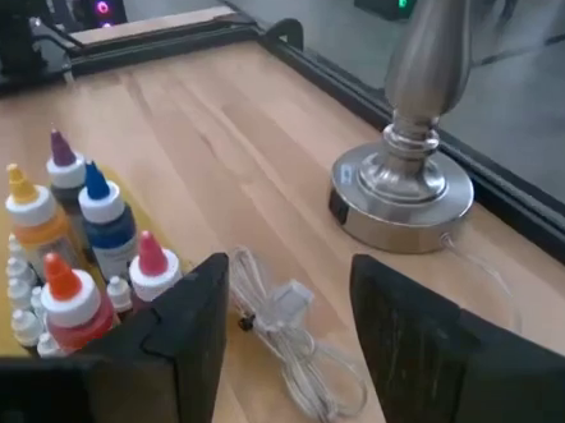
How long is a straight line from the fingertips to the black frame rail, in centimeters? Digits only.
36.2
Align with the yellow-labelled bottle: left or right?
left
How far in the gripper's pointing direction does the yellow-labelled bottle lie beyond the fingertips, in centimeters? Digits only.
16.2
